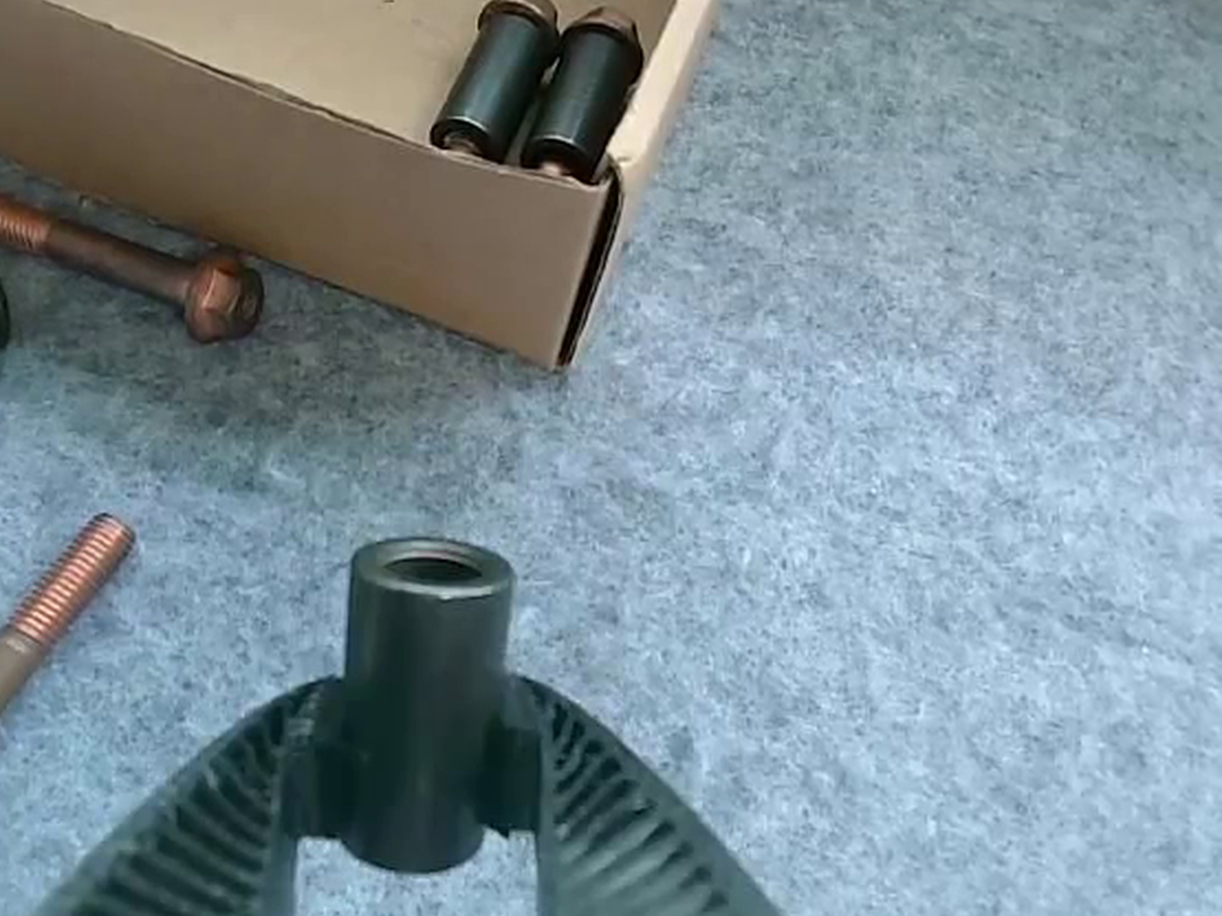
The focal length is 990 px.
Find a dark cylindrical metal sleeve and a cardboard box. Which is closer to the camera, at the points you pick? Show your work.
Dark cylindrical metal sleeve: at (432, 600), depth: about 10.8 cm
Cardboard box: at (260, 122), depth: about 17.6 cm
Comparison: 10.8 < 17.6
Answer: dark cylindrical metal sleeve
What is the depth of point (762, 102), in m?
0.262
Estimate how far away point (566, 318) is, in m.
0.202
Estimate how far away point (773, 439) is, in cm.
22.5
